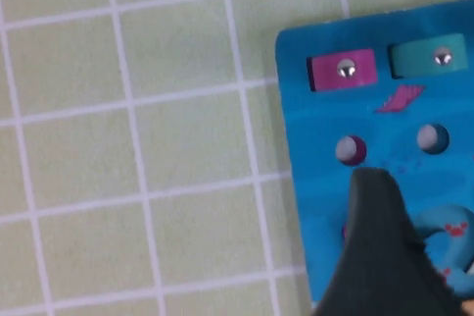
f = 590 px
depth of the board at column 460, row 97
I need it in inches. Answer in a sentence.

Relative to the camera, the board at column 460, row 97 sits at a depth of 9.3 inches.

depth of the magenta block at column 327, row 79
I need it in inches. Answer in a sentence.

Relative to the camera, the magenta block at column 327, row 79 sits at a depth of 8.6 inches.

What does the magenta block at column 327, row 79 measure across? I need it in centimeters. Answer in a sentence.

The width of the magenta block at column 327, row 79 is 1.3 centimeters.

